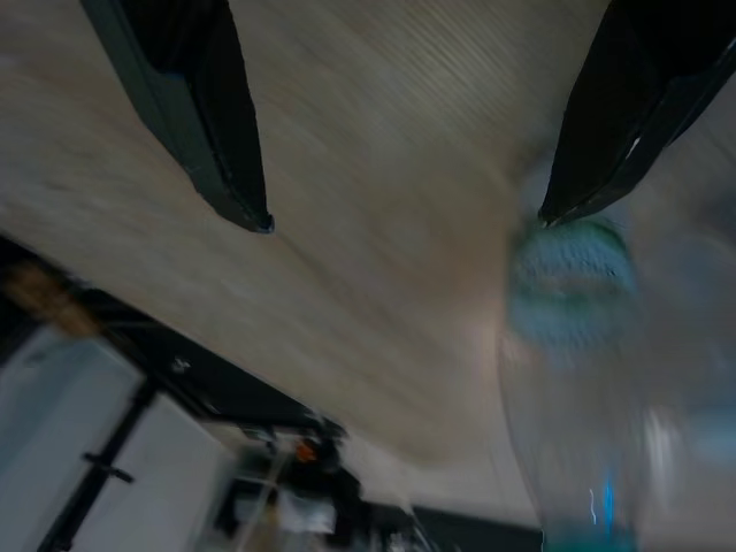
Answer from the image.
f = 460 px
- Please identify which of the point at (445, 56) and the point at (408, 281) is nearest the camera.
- The point at (445, 56)
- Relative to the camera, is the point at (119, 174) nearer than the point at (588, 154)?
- No
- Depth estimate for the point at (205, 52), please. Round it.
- 7 cm
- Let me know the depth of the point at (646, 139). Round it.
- 7 cm
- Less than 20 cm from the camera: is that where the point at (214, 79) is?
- Yes
